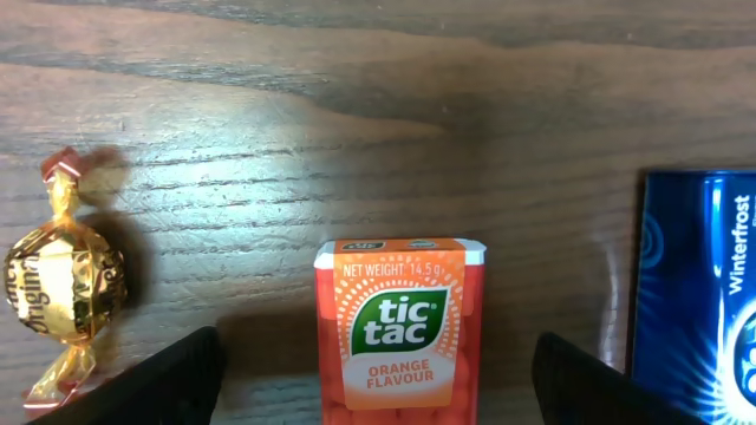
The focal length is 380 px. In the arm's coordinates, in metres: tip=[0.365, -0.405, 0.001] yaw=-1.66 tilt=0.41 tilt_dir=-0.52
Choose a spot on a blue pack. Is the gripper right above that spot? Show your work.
Blue pack: pixel (693, 341)
Spot straight below the gripper: (371, 355)
Gap right in the image ≈ 0.074 m
Gap up in the image ≈ 0.008 m
Image right, in the arm's axes = (cos(yaw), sin(yaw)) = (cos(-1.66), sin(-1.66)) = (-0.089, -0.996)
Image up, in the arm's axes = (-sin(yaw), cos(yaw)) = (0.996, -0.089)
Move = gap right · image right + gap up · image up = 0.074 · (-0.089, -0.996) + 0.008 · (0.996, -0.089) = (0.001, -0.074) m
New position = tip + move = (0.365, -0.405) + (0.001, -0.074) = (0.366, -0.479) m
Distance to move = √(0.001² + (-0.074)²) = 0.074 m
Lined up (within 0.02 m)? 0.074 ≥ 0.02, so no
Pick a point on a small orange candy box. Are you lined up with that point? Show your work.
Small orange candy box: pixel (397, 285)
Spot straight below the gripper: (371, 355)
Gap right in the image ≈ 0.004 m
Gap up in the image ≈ 0.021 m
Image right, in the arm's axes = (cos(yaw), sin(yaw)) = (cos(-1.66), sin(-1.66)) = (-0.089, -0.996)
Image up, in the arm's axes = (-sin(yaw), cos(yaw)) = (0.996, -0.089)
Move = gap right · image right + gap up · image up = 0.004 · (-0.089, -0.996) + 0.021 · (0.996, -0.089) = (0.021, -0.006) m
New position = tip + move = (0.365, -0.405) + (0.021, -0.006) = (0.386, -0.411) m
Distance to move = √(0.021² + (-0.006)²) = 0.022 m
Lined up (within 0.02 m)? 0.022 ≥ 0.02, so no
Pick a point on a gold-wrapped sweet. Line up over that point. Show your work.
Gold-wrapped sweet: pixel (64, 265)
Spot straight below the gripper: (371, 355)
Gap right in the image ≈ -0.069 m
Gap up in the image ≈ 0.026 m
Image right, in the arm's axes = (cos(yaw), sin(yaw)) = (cos(-1.66), sin(-1.66)) = (-0.089, -0.996)
Image up, in the arm's axes = (-sin(yaw), cos(yaw)) = (0.996, -0.089)
Move = gap right · image right + gap up · image up = -0.069 · (-0.089, -0.996) + 0.026 · (0.996, -0.089) = (0.032, 0.066) m
New position = tip + move = (0.365, -0.405) + (0.032, 0.066) = (0.397, -0.339) m
Distance to move = √(0.032² + 0.066²) = 0.073 m
Lined up to begin with (within 0.02 m)? 0.073 ≥ 0.02, so no
